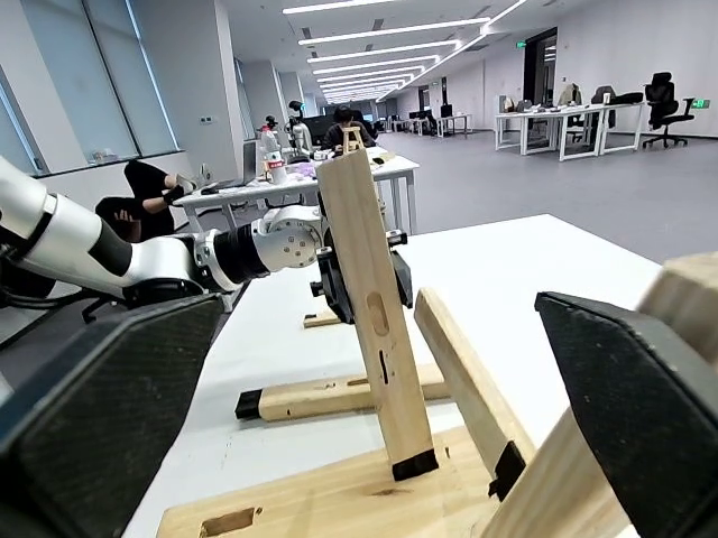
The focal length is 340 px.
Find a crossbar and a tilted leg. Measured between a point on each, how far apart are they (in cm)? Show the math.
Crossbar: at (466, 382), depth ≈ 18.6 cm
Tilted leg: at (370, 325), depth ≈ 23.9 cm
Gap across the image ≈ 5.7 cm
Depth gap = 23.9 - 18.6 = 5.3 cm
Distance = sqrt(gap across the image^2 + depth gap^2) = sqrt(5.7^2 + 5.3^2) = 7.8 cm
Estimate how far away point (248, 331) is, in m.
0.535
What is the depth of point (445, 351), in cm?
20.2
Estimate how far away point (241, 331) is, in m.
0.537
